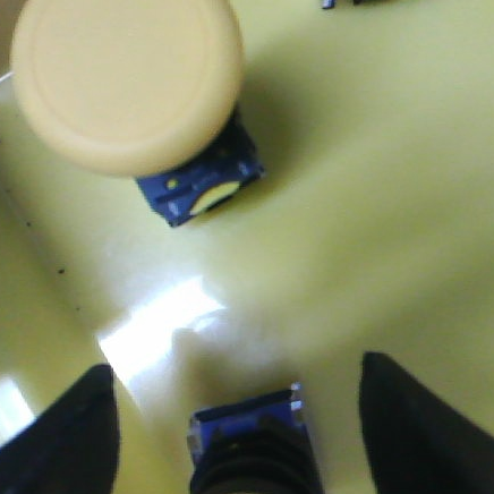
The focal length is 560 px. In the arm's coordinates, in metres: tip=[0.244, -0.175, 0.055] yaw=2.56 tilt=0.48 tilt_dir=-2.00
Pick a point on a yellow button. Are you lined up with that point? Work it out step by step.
Yellow button: pixel (127, 76)
Where the gripper would land: (259, 378)
Gap right in the image ≈ -0.016 m
Gap up in the image ≈ 0.058 m
Image right, in the arm's axes = (cos(yaw), sin(yaw)) = (cos(2.56), sin(2.56)) = (-0.836, 0.549)
Image up, in the arm's axes = (-sin(yaw), cos(yaw)) = (-0.549, -0.836)
Move = gap right * image right + gap up * image up = -0.016 * (-0.836, 0.549) + 0.058 * (-0.549, -0.836) = (-0.018, -0.057) m
New position = tip + move = (0.244, -0.175) + (-0.018, -0.057) = (0.226, -0.232) m
Distance to move = sqrt((-0.018)^2 + (-0.057)^2) = 0.060 m
Lined up (within 0.02 m)? 0.060 >= 0.02, so no
